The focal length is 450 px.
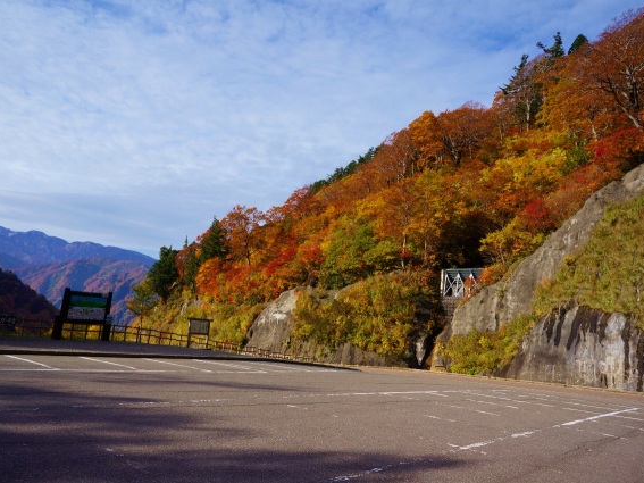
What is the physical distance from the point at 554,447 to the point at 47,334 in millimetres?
25377

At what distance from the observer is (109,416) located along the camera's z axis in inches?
249

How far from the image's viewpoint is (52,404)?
675 cm

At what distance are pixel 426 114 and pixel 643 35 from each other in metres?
22.0

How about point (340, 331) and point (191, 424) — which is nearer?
point (191, 424)

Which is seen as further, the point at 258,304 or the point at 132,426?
the point at 258,304

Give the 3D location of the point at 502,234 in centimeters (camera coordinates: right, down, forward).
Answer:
(1188, -45, 3006)

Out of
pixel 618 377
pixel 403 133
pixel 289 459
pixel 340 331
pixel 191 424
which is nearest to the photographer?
pixel 289 459

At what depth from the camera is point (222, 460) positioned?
4.77m

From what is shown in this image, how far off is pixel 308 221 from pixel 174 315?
2627 centimetres

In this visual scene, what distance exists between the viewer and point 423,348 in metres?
30.4

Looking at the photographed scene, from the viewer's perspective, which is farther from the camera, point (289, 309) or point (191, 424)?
point (289, 309)

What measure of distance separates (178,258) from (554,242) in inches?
2477

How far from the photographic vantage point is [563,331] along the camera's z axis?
22.3 metres

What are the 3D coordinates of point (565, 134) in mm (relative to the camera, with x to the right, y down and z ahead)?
(20345, -8950, 38440)

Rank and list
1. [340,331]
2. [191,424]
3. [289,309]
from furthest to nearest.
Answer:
[289,309]
[340,331]
[191,424]

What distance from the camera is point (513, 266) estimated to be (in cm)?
2864

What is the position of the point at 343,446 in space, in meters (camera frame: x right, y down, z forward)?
(0.28, 2.69, 5.93)

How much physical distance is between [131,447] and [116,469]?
815 mm

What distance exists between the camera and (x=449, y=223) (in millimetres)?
34381

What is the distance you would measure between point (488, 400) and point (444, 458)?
787 centimetres

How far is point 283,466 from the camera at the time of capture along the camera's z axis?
15.6 feet

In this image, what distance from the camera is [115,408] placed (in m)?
6.90
